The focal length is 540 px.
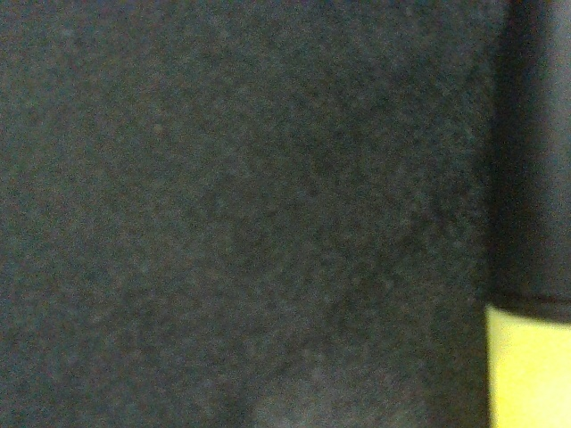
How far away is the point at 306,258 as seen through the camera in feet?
0.185

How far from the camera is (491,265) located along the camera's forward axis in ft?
0.159

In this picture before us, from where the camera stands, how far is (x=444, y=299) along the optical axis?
0.184 ft

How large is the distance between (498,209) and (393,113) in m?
0.015

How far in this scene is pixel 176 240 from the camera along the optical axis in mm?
57

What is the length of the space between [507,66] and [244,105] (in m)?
0.025

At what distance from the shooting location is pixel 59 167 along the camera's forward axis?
0.057 metres

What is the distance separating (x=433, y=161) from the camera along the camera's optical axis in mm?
56

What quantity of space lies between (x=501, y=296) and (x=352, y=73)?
0.027 m

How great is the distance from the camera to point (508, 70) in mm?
47

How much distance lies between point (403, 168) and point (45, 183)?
3.7 centimetres

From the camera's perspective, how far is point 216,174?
2.24 inches

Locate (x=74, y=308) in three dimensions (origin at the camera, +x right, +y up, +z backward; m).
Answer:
(-0.022, -0.010, -0.057)

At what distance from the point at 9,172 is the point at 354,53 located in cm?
3.8

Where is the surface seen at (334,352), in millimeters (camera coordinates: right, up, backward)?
(5, -14, -56)

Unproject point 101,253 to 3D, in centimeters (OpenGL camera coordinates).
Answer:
(-1.9, -0.4, -5.7)

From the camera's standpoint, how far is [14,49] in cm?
5.8
